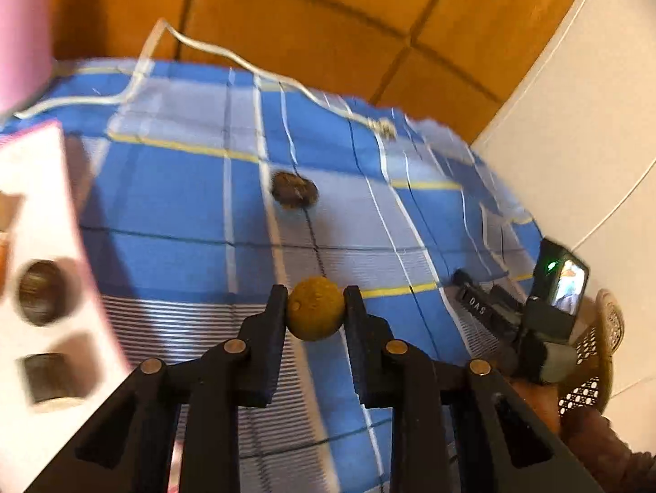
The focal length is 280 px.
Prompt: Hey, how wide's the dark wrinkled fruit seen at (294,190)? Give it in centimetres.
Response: I'd estimate 4.5 centimetres.

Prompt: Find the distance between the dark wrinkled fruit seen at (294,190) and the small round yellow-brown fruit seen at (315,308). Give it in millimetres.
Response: Straight line: 154 millimetres.

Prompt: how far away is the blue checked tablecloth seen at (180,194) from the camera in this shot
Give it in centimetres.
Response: Maybe 21.9 centimetres.

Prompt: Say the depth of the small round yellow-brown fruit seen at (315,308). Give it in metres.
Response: Approximately 0.103 metres.

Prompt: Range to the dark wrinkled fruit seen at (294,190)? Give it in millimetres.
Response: Approximately 243 millimetres.

